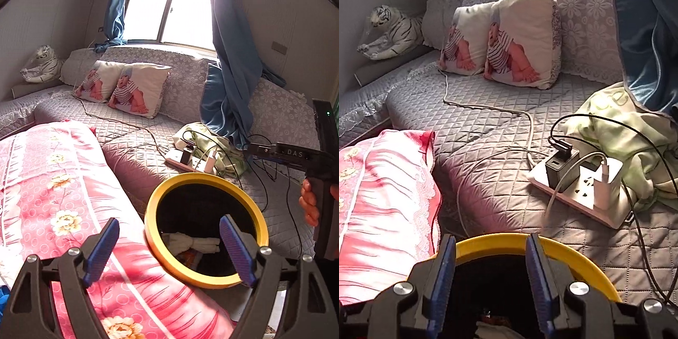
Hey, which is nearer the camera, the surface at column 575, row 2 or the surface at column 456, row 282?
the surface at column 456, row 282
Can you estimate how far the grey quilted sofa at column 500, row 139 is from the surface at column 575, row 2, in cm? Say it as you would aloud.
fifty-nine centimetres
What is the true 3D distance from the surface at column 376, row 172 to the surface at column 490, row 21, in cm? Say it as you would aloud.
ninety-one centimetres
Work out how far the grey quilted sofa at column 500, row 139 is from the camera's viewpoint. I need it in cm. Say it as you would aloud.
sixty-four centimetres
In terms of distance from the camera, does the surface at column 376, row 172 exceed the surface at column 447, row 75? Answer yes or no.
no
Straight-line distance, the surface at column 447, row 75 to the surface at column 570, row 337, in cm? Say it as you would aloud.
one hundred thirty-two centimetres
how far away is the surface at column 649, row 130 from the camera in this shot
I need it in cm. Say it as you would aloud.
forty-one centimetres
